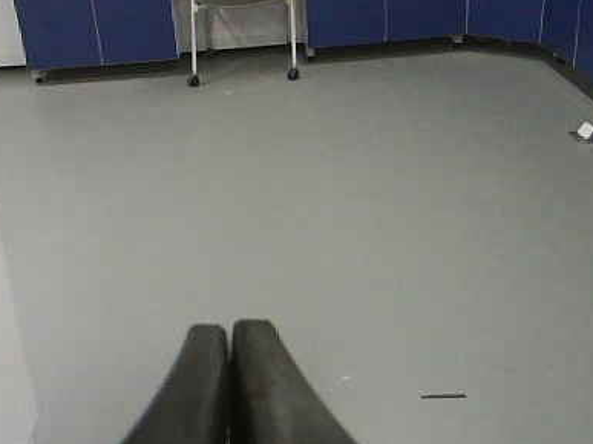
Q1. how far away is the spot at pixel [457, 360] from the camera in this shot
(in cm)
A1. 171.1 cm

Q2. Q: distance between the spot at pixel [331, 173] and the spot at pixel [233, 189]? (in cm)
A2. 34.2 cm

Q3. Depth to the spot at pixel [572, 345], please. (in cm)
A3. 174.2 cm

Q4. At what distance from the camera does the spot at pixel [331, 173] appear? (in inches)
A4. 102.9 in

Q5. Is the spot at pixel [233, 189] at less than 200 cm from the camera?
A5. no

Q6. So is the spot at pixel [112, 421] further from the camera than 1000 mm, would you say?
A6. yes

